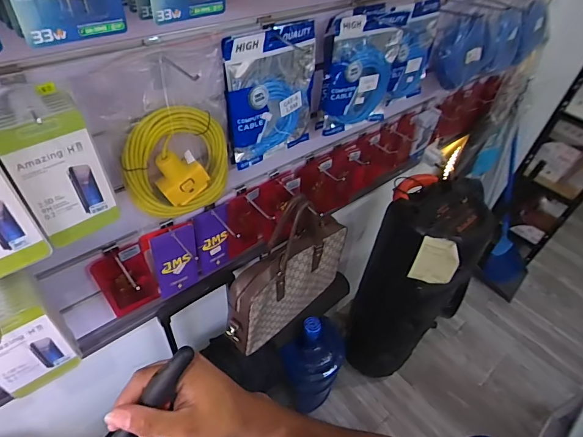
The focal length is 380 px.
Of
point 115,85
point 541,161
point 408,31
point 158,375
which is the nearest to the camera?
point 158,375

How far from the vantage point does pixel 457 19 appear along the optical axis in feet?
2.70

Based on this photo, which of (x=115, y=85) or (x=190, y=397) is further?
(x=115, y=85)

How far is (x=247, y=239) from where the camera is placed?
839 mm

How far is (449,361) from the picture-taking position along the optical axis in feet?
5.23

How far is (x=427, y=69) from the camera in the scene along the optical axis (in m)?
0.87

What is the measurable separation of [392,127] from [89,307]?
0.81 metres

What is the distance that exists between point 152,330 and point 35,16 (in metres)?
0.75

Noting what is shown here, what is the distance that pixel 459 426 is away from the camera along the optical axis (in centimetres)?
139.5

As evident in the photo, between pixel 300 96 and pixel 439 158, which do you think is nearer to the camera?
pixel 300 96

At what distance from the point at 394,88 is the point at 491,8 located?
0.26m

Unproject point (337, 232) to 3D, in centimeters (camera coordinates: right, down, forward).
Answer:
(11.2, 3.4, 92.7)

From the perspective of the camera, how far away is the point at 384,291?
118.7 cm

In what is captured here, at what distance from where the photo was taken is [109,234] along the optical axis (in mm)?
604

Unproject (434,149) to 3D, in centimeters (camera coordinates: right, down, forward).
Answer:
(48.8, -23.5, 128.9)

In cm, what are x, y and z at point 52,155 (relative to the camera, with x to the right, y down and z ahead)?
(-26.4, -6.9, 41.5)

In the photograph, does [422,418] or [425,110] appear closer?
[425,110]

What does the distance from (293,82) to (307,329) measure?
79.0 cm

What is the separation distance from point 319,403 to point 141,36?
1.38m

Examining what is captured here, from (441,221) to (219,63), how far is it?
699 millimetres

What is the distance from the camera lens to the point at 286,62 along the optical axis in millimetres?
620

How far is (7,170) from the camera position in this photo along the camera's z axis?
0.39 meters

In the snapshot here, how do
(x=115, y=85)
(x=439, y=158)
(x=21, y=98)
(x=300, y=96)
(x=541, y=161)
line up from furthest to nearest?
1. (x=541, y=161)
2. (x=439, y=158)
3. (x=300, y=96)
4. (x=115, y=85)
5. (x=21, y=98)
